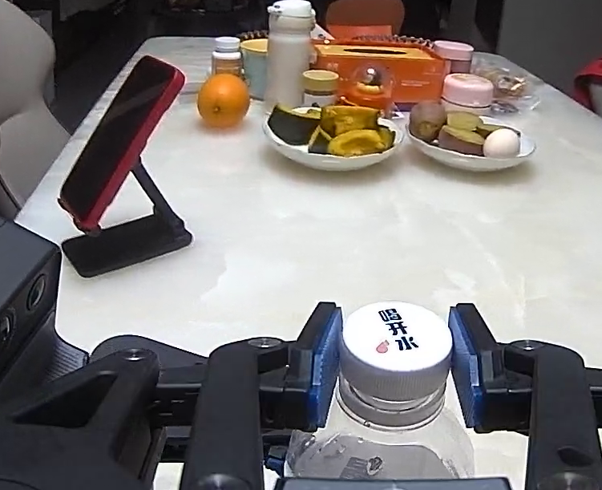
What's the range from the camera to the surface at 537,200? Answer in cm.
roughly 66.0 cm

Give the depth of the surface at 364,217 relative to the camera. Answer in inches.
roughly 23.9 in

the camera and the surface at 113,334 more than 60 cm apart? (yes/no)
no

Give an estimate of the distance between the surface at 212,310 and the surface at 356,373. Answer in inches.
roughly 13.5 in

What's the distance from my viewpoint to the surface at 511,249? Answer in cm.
roughly 56.2 cm

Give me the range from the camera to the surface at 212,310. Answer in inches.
roughly 18.1 in

